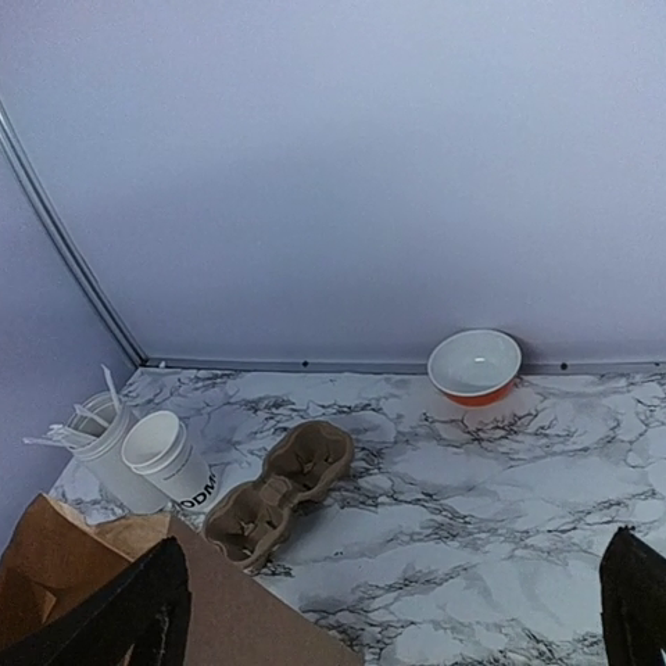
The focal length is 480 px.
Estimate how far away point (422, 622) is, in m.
0.404
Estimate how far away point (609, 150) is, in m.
0.434
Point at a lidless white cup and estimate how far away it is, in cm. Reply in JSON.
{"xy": [157, 450], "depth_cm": 52.7}
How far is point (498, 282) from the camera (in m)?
0.582
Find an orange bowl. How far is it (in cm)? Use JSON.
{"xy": [475, 364], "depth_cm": 62.1}
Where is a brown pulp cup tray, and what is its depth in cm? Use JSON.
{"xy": [250, 521], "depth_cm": 53.7}
